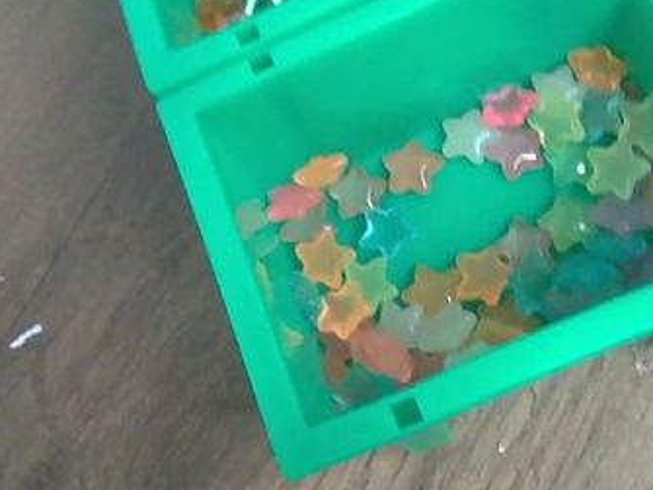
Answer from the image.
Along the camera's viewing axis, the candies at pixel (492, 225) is twenty-eight centimetres out.
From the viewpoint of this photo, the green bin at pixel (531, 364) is nineteen centimetres away.
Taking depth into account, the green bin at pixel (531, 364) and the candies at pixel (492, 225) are ten centimetres apart.
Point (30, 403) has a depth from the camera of thirty centimetres.
